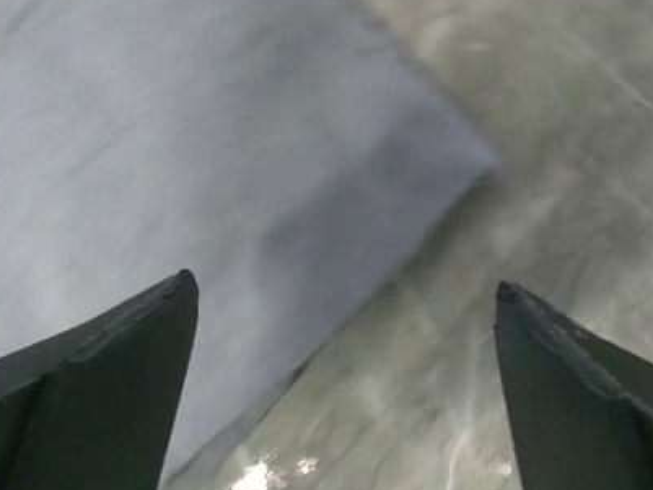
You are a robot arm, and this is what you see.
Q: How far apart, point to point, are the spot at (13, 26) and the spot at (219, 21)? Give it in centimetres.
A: about 5.4 cm
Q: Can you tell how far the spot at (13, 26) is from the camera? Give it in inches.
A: about 6.9 in
